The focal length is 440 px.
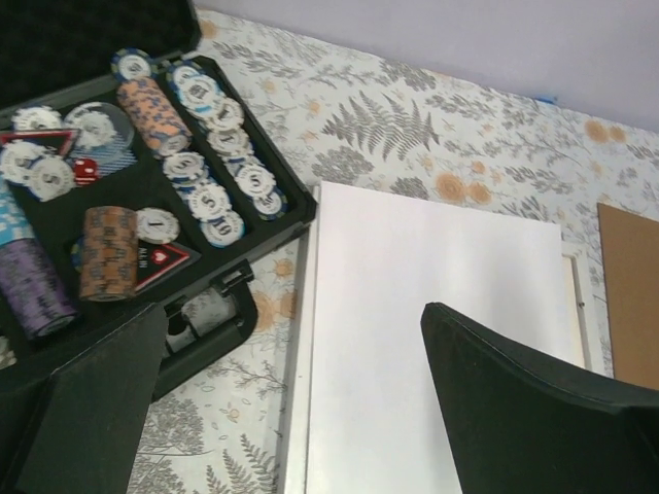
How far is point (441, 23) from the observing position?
0.55m

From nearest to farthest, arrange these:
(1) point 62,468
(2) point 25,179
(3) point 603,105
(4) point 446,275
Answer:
1. (1) point 62,468
2. (2) point 25,179
3. (4) point 446,275
4. (3) point 603,105

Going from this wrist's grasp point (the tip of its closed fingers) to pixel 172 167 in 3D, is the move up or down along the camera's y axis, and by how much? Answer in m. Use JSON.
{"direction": "up", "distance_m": 0.093}

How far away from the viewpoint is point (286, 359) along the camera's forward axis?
415 millimetres

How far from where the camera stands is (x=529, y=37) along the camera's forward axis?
571mm

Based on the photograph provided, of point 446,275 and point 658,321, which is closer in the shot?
point 446,275

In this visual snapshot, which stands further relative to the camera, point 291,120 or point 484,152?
point 484,152

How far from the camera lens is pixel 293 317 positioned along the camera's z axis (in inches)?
17.02

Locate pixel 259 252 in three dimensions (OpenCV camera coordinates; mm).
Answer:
(-65, 5, 406)

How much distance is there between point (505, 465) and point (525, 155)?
591mm

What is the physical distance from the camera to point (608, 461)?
0.205ft

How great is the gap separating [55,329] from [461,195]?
17.85 inches

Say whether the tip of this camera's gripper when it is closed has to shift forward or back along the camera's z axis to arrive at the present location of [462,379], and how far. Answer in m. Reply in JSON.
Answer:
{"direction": "back", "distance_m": 0.034}

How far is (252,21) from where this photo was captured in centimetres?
55.1

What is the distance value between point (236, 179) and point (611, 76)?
544mm

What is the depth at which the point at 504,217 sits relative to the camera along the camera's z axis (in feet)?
1.76

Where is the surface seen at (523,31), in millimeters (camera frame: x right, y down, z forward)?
(239, -267, 562)

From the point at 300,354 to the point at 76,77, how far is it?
0.33 m

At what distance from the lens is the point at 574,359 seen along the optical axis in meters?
0.50

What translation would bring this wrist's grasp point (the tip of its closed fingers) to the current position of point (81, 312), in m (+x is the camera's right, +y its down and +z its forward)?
(-0.178, 0.030, 0.176)

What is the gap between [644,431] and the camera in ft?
0.18

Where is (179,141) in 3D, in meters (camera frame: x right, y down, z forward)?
(-0.137, -0.096, 0.396)

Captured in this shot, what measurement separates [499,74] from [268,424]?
0.55 meters

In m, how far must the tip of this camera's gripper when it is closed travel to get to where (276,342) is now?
0.28

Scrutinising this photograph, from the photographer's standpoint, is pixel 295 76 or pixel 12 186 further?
pixel 295 76

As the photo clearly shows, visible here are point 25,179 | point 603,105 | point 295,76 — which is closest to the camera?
point 25,179

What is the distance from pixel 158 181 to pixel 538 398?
1.204ft
